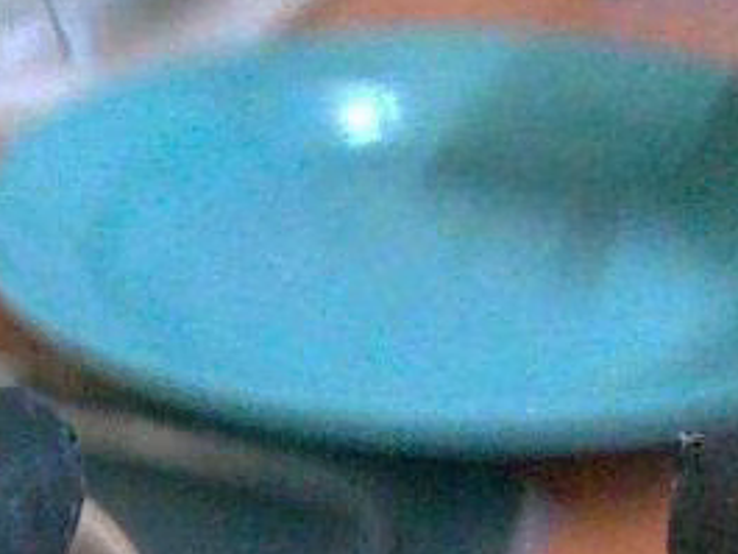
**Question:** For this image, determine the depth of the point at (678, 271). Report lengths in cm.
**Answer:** about 28.6 centimetres

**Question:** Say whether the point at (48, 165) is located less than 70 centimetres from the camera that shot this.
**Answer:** yep

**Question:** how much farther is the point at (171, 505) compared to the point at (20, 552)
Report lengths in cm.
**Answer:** about 13.9 centimetres

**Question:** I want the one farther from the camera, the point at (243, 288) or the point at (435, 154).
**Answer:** the point at (435, 154)

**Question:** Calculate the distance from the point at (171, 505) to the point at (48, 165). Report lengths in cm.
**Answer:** about 12.4 centimetres

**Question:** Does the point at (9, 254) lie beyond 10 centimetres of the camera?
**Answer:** yep

